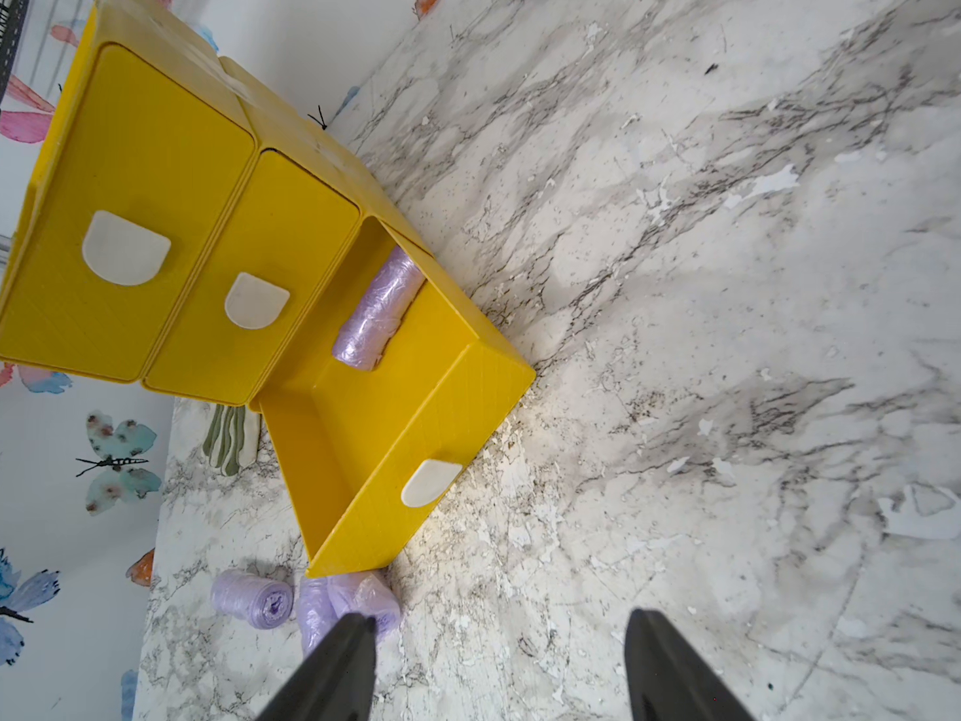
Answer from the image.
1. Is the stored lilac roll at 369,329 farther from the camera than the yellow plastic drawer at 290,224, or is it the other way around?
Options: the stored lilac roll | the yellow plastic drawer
the stored lilac roll
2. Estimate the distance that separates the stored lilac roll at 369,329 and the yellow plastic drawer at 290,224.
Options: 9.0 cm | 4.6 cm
9.0 cm
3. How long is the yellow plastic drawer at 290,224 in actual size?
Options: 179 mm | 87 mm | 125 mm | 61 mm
179 mm
